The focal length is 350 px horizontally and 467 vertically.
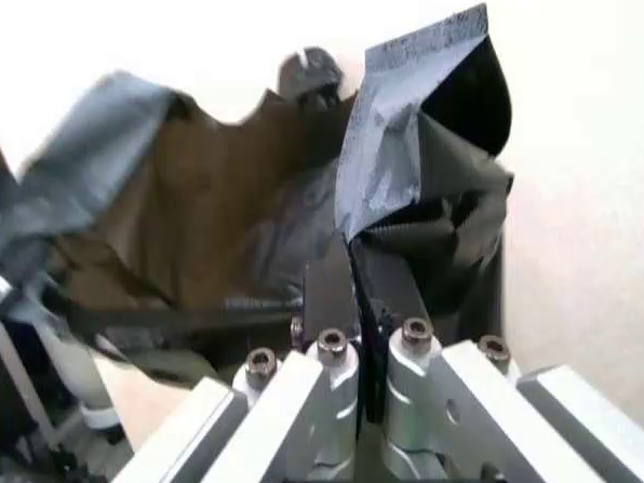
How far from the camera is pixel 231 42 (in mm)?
472

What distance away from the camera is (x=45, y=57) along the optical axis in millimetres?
553

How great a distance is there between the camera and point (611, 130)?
0.390m

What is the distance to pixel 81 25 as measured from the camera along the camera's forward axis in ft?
1.709

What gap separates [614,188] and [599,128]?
57mm

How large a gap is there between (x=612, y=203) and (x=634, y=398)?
0.205m

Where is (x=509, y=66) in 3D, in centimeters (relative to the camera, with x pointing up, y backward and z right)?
(14.8, -39.9, 21.1)

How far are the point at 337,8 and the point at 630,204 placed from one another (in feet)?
1.244

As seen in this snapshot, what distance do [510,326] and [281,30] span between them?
422 millimetres

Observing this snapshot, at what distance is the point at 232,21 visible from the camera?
18.28 inches

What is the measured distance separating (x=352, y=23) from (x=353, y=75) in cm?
4.5

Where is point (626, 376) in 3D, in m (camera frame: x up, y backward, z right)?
(-0.131, -0.455, 0.392)

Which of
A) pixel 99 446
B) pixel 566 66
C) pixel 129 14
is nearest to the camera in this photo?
pixel 566 66

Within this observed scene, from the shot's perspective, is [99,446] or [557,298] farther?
[99,446]

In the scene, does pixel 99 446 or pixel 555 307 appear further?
pixel 99 446

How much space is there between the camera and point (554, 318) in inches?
18.06

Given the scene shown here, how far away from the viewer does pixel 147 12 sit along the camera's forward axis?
49.0 centimetres

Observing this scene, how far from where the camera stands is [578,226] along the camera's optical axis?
0.423m

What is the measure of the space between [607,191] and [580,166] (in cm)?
3.7

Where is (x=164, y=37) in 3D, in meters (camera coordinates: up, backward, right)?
(0.220, -0.494, -0.226)

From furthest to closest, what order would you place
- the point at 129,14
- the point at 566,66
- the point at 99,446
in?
the point at 99,446 → the point at 129,14 → the point at 566,66

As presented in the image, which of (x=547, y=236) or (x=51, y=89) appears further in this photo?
(x=51, y=89)

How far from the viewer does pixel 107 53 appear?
1.718 ft
